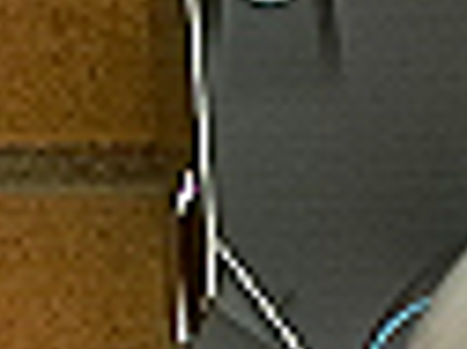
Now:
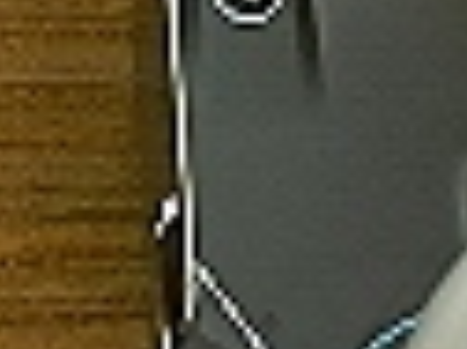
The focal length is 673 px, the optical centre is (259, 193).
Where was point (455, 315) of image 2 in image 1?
moved
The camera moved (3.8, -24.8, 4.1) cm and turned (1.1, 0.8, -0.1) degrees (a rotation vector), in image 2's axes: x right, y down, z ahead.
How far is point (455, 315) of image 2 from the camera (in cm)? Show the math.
Match in image 1: it moved, so can't triangulate
Depth ≈ 14.9 cm
